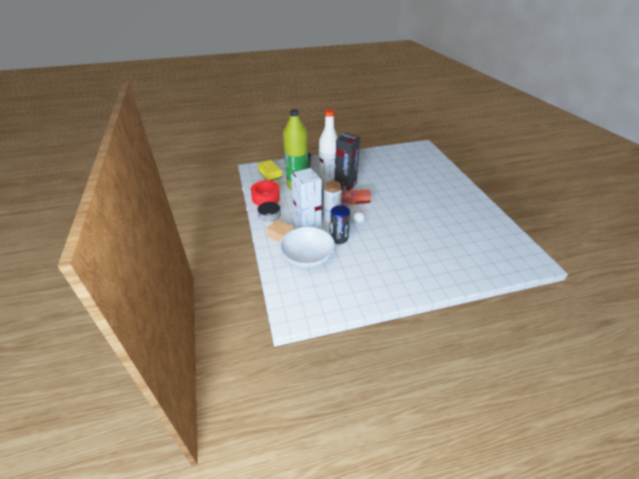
Q: Tell me the distance from the camera to the box at (278, 230).
A: 1.26 m
Q: Does the jar at (330, 197) lie beyond 0.55 m of the camera?
A: yes
Q: Tell me if the spot at (262, 173) is nearer to the camera than 3.2 m.
A: yes
Q: Where along the depth axis is the can at (339, 224), counting from the camera?
A: 1.20 m
Q: depth of the spot at (556, 217)
A: 2.42 m
Q: From this vantage point, how far off is the spot at (94, 339)?
A: 1.74 m
